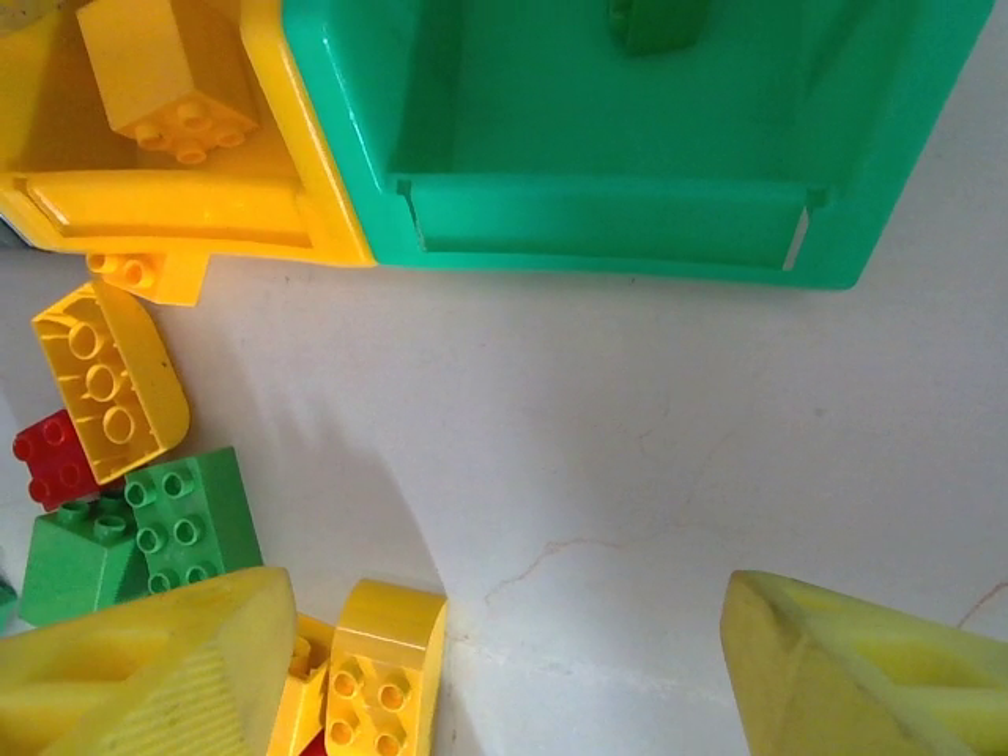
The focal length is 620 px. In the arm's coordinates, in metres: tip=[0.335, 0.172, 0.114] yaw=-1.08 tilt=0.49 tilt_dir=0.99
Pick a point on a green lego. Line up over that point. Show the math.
Green lego: at (191, 504)
Going straight down, the gripper lands at: (588, 475)
Offset right in the image ≈ -0.131 m
Offset up in the image ≈ -0.014 m
Image right, in the arm's axes = (cos(yaw), sin(yaw)) = (cos(-1.08), sin(-1.08)) = (0.471, -0.882)
Image up, in the arm's axes = (-sin(yaw), cos(yaw)) = (0.882, 0.471)
Move = offset right * image right + offset up * image up = -0.131 * (0.471, -0.882) + (-0.014) * (0.882, 0.471) = (-0.074, 0.109) m
Goal = tip + move = (0.335, 0.172) + (-0.074, 0.109) = (0.261, 0.281) m
Distance to move = sqrt((-0.074)^2 + 0.109^2) = 0.132 m
Lined up to begin with (within 0.02 m)? 0.132 >= 0.02, so no
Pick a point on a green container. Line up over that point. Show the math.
Green container: at (501, 137)
Going straight down, the gripper lands at: (588, 475)
Offset right in the image ≈ -0.027 m
Offset up in the image ≈ 0.103 m
Image right, in the arm's axes = (cos(yaw), sin(yaw)) = (cos(-1.08), sin(-1.08)) = (0.471, -0.882)
Image up, in the arm's axes = (-sin(yaw), cos(yaw)) = (0.882, 0.471)
Move = offset right * image right + offset up * image up = -0.027 * (0.471, -0.882) + 0.103 * (0.882, 0.471) = (0.078, 0.072) m
Goal = tip + move = (0.335, 0.172) + (0.078, 0.072) = (0.413, 0.244) m
Distance to move = sqrt(0.078^2 + 0.072^2) = 0.106 m
Lined up to begin with (within 0.02 m)? 0.106 >= 0.02, so no
